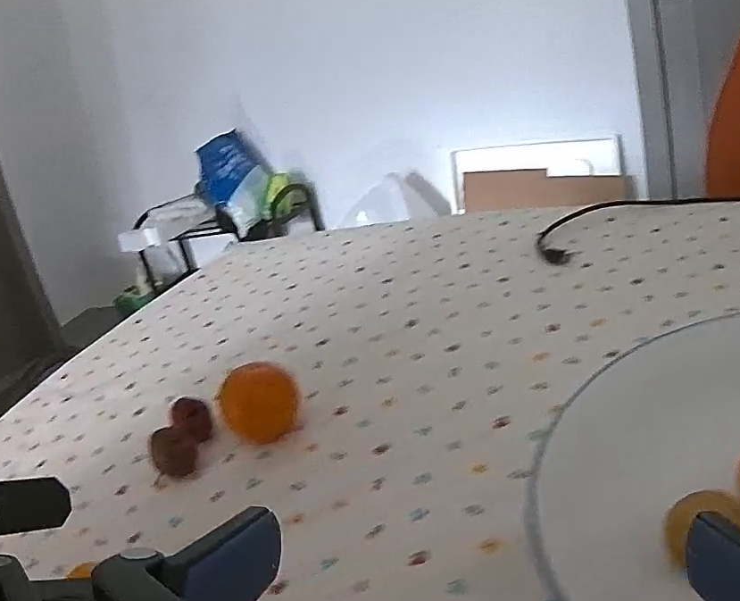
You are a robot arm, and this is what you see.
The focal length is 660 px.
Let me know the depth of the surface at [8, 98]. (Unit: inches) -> Roughly 95.7 in.
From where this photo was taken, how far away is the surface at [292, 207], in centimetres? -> Estimated at 199.9 cm.
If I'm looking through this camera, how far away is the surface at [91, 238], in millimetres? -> About 2583 mm from the camera.
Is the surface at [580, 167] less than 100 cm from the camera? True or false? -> false
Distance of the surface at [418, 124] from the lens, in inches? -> Somewhere near 71.7 in.
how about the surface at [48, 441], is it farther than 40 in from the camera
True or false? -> false
